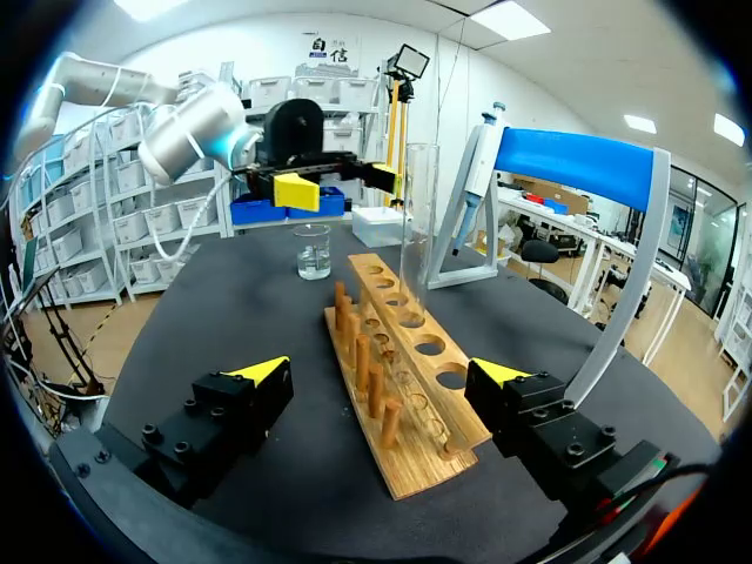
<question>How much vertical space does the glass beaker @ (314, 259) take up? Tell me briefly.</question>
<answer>As it sits, the glass beaker @ (314, 259) is 3.3 inches tall.</answer>
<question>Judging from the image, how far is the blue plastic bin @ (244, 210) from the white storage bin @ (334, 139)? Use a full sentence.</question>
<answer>The blue plastic bin @ (244, 210) and the white storage bin @ (334, 139) are 31.5 inches apart.</answer>
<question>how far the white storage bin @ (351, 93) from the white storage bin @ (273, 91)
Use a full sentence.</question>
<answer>The Euclidean distance from the white storage bin @ (351, 93) to the white storage bin @ (273, 91) measures 22.6 inches.</answer>
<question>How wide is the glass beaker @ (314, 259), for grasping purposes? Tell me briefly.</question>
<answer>The true width of the glass beaker @ (314, 259) is 2.1 inches.</answer>
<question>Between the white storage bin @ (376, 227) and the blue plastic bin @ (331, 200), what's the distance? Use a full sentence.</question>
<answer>Taking depth into account, the white storage bin @ (376, 227) and the blue plastic bin @ (331, 200) are 50.0 inches apart.</answer>
